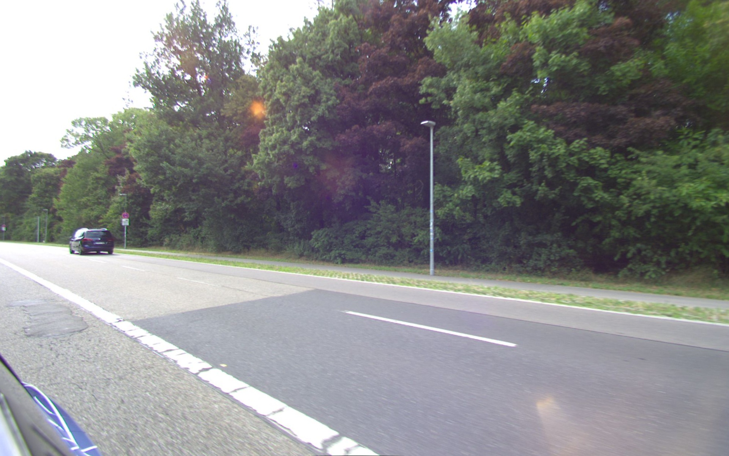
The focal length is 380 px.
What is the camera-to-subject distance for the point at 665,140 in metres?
11.2

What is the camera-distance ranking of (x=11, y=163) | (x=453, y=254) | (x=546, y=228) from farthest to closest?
1. (x=11, y=163)
2. (x=453, y=254)
3. (x=546, y=228)

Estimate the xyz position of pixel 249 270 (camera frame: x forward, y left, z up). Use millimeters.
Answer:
(14425, 4176, -1625)

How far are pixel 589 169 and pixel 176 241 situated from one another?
3259cm

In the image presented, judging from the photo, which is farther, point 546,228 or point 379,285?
point 546,228

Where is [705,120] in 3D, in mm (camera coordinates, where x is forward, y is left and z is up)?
(10803, -9875, 2942)

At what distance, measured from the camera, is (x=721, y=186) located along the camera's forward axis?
30.8 feet

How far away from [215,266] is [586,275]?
14117 millimetres

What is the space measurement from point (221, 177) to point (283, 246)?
21.2 feet

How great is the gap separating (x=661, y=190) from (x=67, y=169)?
76781mm

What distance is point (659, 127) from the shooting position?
32.9 feet

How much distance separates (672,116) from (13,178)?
346ft

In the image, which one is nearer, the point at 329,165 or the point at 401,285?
the point at 401,285

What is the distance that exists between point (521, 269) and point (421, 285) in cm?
527

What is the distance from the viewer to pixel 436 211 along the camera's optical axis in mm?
16817

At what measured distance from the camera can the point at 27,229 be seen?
228 ft

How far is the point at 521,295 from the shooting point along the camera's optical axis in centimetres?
844

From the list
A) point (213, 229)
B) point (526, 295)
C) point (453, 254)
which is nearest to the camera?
point (526, 295)

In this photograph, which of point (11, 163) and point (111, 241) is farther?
point (11, 163)

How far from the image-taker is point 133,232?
130 feet

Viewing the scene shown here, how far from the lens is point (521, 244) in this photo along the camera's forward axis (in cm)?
1333

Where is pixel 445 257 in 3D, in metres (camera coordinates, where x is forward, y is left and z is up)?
(15.65, -3.57, -1.23)

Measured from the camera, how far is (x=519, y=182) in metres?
12.1
